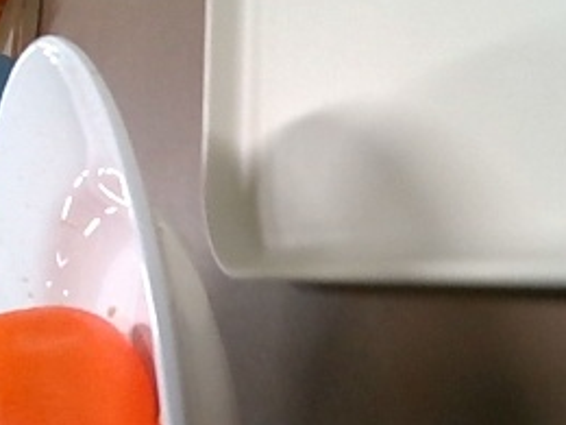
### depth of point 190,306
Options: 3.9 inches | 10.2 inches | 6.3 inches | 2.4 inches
6.3 inches

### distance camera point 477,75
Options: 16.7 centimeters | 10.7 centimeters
16.7 centimeters

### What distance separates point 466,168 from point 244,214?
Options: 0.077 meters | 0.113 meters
0.113 meters

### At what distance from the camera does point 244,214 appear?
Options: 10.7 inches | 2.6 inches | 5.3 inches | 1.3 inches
10.7 inches

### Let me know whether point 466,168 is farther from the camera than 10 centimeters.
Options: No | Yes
Yes

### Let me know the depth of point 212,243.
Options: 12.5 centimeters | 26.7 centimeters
26.7 centimeters

